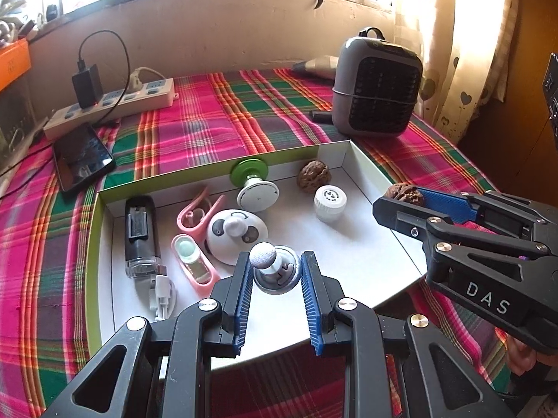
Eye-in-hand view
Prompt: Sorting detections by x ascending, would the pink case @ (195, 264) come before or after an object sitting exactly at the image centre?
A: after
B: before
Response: B

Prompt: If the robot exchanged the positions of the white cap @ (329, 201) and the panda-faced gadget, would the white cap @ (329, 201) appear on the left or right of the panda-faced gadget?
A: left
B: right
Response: A

